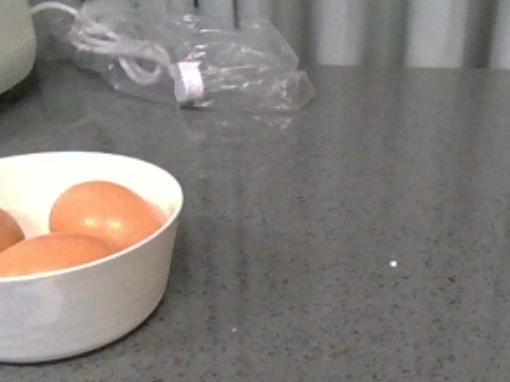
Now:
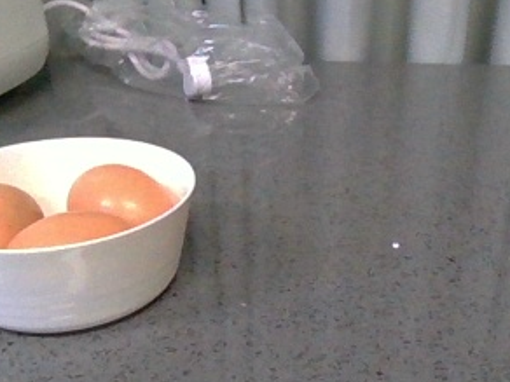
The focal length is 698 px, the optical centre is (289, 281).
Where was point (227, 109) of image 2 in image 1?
[220, 115]
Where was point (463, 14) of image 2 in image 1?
[462, 17]
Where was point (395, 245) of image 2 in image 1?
[393, 263]
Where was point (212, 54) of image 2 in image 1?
[204, 60]
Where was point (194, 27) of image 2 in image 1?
[186, 31]
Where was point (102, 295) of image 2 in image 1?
[83, 324]
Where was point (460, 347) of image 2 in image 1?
[461, 377]
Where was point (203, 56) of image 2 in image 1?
[195, 61]
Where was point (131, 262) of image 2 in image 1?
[114, 289]
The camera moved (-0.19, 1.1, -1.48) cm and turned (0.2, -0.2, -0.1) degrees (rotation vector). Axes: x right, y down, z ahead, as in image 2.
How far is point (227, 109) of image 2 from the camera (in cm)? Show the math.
Match in image 1: (220, 115)
Lens distortion: small
With the camera's turn undone = (220, 115) rotated by (-0.2, 0.2, 0.1) degrees = (223, 118)
Shift in y = 118 − 109 = 9 px, too small to triangulate
Depth by eye ≈ 55.2 cm
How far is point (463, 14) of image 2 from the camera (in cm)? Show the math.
Match in image 1: (462, 17)
Lens distortion: small
With the camera's turn undone = (462, 17) rotated by (-0.2, 0.2, 0.1) degrees = (465, 20)
Shift in y = 20 − 14 = 6 px, too small to triangulate
Depth by eye ≈ 68.1 cm
